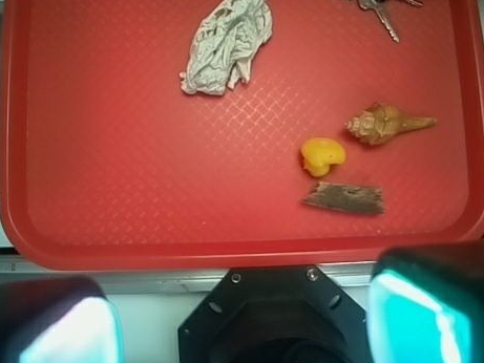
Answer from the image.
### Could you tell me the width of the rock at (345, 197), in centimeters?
Roughly 2.2 cm.

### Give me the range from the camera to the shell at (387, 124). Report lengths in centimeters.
Roughly 26.4 cm.

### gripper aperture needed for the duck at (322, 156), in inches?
Roughly 1.3 in.

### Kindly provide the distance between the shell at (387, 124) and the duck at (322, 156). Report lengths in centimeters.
Roughly 5.6 cm.

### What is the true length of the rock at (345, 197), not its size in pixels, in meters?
Roughly 0.062 m.

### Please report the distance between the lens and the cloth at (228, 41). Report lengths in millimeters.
Roughly 266 mm.

